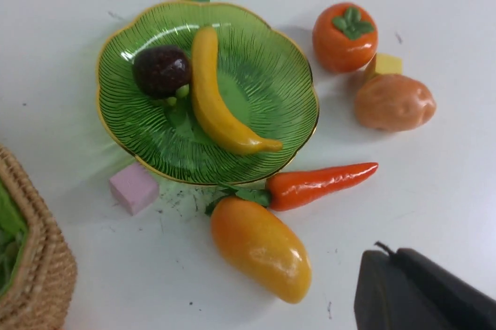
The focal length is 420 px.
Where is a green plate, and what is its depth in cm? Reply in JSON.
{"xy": [264, 68], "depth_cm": 52.4}
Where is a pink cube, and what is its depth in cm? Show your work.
Pixel: (134, 186)
Opposite edges: (120, 171), (149, 205)
Span in pixels = √((149 − 120)² + (205 − 171)²) = 45 px
Physical span ≈ 4.5 cm
Depth = focal length × physical span ÷ span in pixels = 420 × 4.5 ÷ 45 = 42.0 cm
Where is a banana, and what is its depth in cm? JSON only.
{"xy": [230, 134], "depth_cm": 44.1}
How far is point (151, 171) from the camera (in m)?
0.425
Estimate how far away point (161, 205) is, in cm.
44.7
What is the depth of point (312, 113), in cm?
47.0
